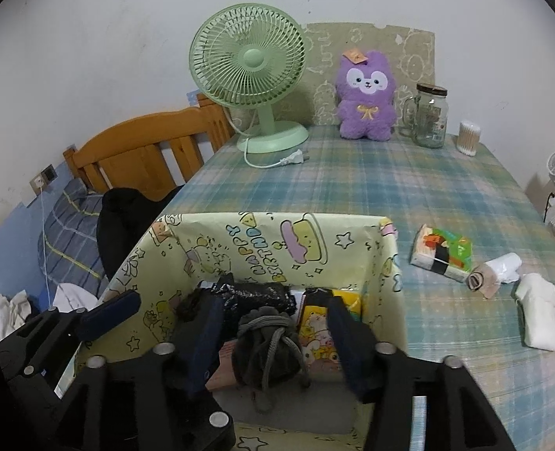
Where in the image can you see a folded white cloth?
(539, 318)

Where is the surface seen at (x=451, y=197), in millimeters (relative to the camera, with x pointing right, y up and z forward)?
(276, 49, 310)

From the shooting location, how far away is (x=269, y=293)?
196 millimetres

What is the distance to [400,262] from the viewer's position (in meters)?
0.242

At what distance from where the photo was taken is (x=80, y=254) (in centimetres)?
64.7

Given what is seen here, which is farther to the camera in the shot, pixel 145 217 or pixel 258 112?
pixel 145 217

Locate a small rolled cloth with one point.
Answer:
[491, 275]

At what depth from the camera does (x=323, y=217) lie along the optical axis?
168mm

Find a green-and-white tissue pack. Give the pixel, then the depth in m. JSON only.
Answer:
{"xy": [442, 251], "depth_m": 0.213}

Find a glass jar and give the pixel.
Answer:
(430, 116)

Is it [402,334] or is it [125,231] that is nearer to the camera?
[402,334]

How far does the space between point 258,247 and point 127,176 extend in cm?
91.8

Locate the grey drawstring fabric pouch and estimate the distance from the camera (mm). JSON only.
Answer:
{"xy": [263, 347], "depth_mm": 143}

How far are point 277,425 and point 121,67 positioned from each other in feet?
3.162

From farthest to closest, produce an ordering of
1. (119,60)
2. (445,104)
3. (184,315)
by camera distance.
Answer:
(119,60), (445,104), (184,315)

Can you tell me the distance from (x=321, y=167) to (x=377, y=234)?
0.937 feet

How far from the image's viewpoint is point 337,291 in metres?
0.198

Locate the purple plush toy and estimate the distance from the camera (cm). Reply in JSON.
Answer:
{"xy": [365, 96], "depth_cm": 43.8}

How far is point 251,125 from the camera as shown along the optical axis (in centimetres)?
62.7

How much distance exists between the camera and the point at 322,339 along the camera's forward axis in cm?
16.6

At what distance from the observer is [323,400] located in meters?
0.146

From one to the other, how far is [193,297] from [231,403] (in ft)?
0.345

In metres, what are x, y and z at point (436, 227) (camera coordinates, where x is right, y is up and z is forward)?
(0.212, 0.001, 0.271)
